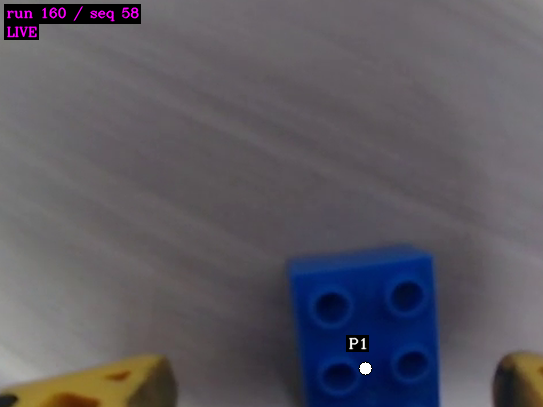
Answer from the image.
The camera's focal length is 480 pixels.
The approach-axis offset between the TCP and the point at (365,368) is 0.6 cm.
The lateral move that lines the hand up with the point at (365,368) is 0.6 cm to the right.
